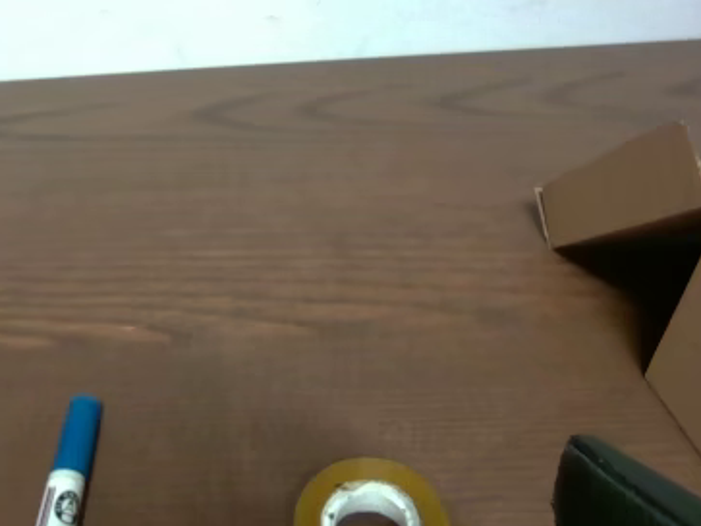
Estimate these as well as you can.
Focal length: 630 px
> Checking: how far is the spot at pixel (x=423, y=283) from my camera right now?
36cm
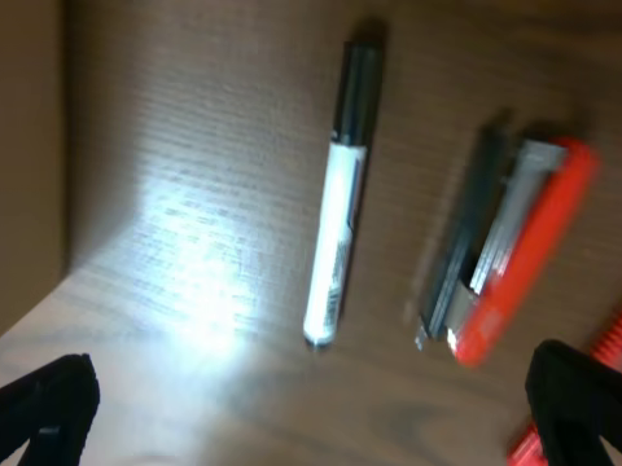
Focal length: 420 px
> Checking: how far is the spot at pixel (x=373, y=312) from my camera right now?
21cm
